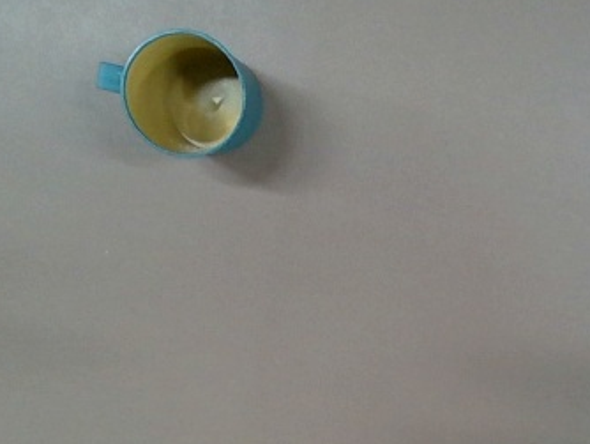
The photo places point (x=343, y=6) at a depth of 53.9 centimetres.
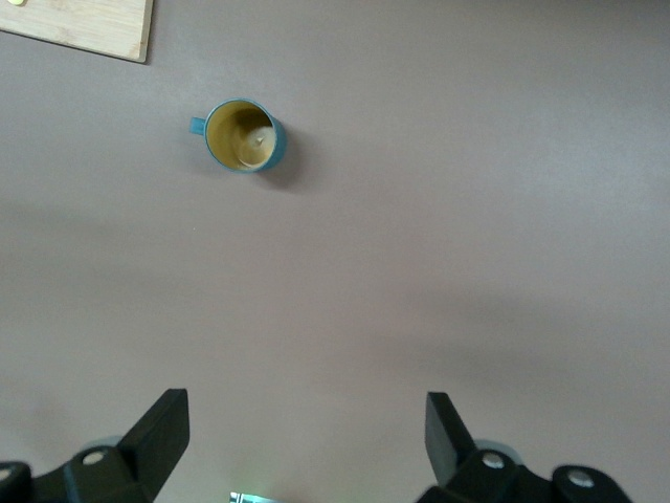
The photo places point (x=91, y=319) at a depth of 60.7 centimetres.
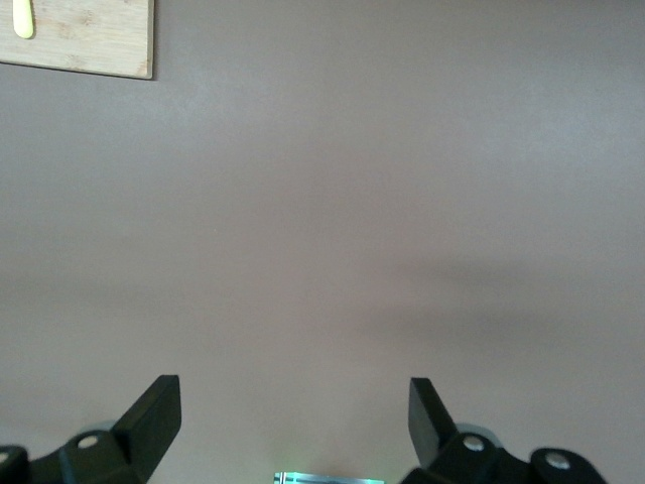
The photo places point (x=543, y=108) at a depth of 54.1 centimetres.
